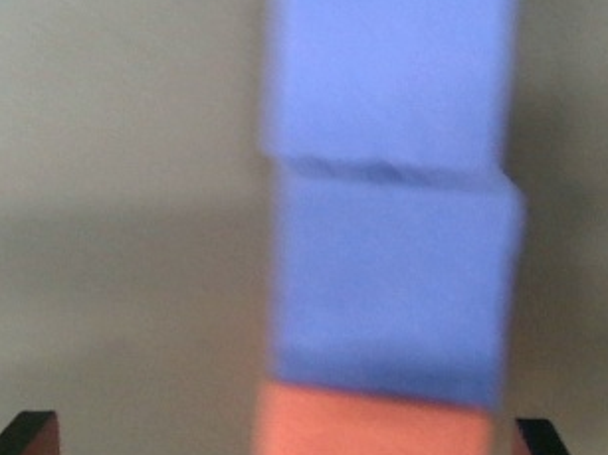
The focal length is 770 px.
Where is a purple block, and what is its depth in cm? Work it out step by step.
Position in the image: (393, 281)
Opposite edges: (274, 282), (509, 291)
Span in pixels = √((509 − 274)² + (291 − 282)²) = 235 px
Actual span ≈ 6.3 cm
Distance from the camera = focal length × actual span / span in pixels = 770 × 6.3 / 235 = 20.6 cm
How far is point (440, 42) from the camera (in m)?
0.187
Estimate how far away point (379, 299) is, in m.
0.205
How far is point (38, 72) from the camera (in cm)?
25.7
